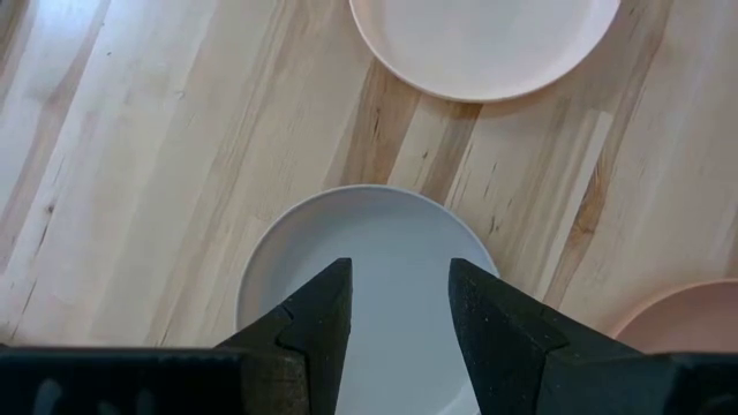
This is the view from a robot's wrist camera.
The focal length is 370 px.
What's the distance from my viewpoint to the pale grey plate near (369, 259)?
Maybe 27.3cm.
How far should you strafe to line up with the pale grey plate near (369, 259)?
Roughly 1.2cm left for the pale grey plate near (369, 259).
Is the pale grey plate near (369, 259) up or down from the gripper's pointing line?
In the end effector's frame, the vertical direction toward the pale grey plate near (369, 259) is down.
